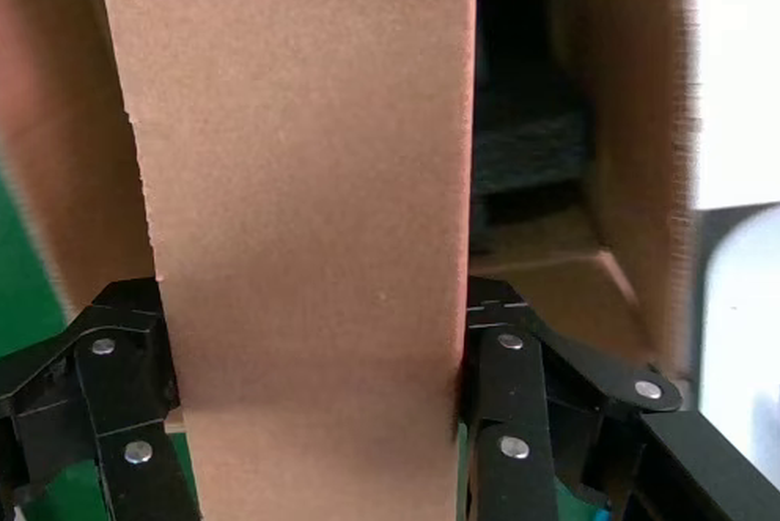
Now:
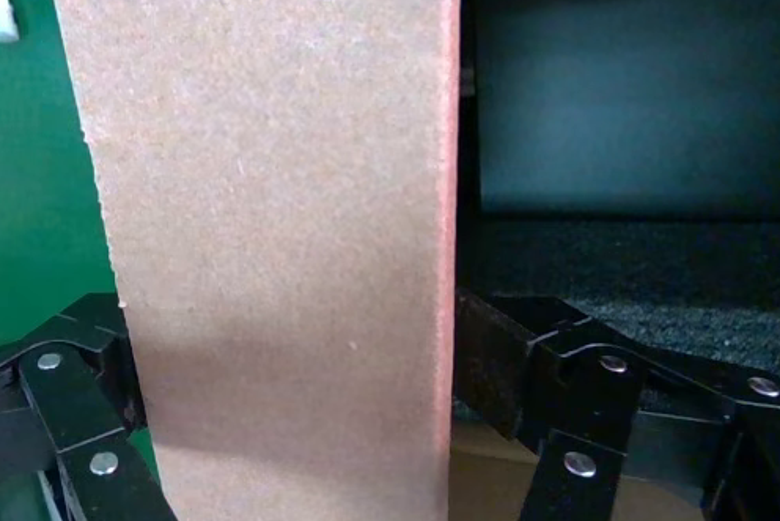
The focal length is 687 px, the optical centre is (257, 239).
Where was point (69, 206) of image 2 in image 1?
out of view
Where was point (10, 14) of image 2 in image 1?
out of view
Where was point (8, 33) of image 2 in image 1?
out of view
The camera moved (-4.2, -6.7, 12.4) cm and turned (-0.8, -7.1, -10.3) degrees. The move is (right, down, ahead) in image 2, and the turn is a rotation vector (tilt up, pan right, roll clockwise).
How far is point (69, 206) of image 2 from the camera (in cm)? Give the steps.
In image 1: out of view, so can't triangulate
Estimated depth ≈ 151.7 cm
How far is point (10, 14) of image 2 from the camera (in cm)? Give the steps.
In image 1: out of view, so can't triangulate
Estimated depth ≈ 135.8 cm
